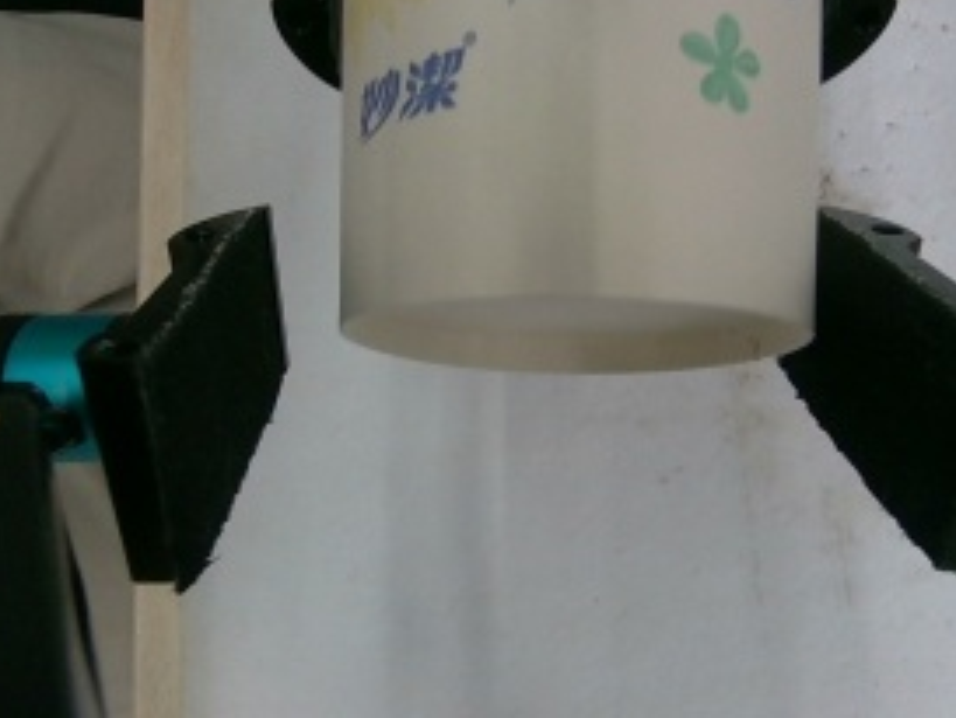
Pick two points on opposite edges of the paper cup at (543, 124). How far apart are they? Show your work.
Real size ≈ 4.9 cm
Endpoints: (344, 124), (817, 124)
Size in pixels = 817 − 344 = 473 px
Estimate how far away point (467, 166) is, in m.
0.067
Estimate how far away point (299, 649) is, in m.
0.184
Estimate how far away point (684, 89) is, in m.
0.066
